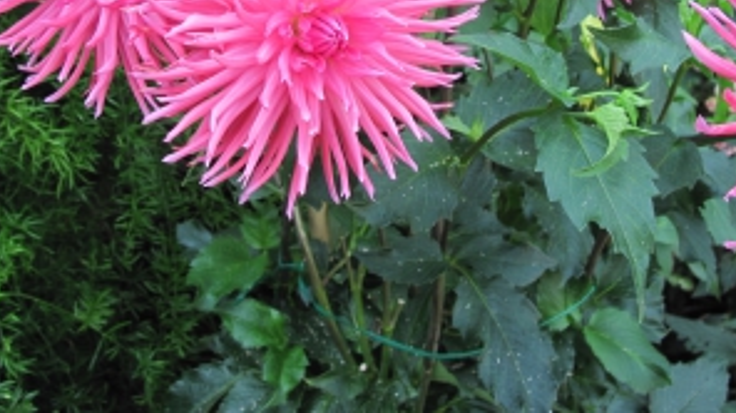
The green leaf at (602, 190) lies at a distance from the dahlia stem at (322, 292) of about 23.0cm.
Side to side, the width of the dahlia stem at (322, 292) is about 0.6cm.
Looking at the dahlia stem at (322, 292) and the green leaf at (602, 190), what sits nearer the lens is the green leaf.
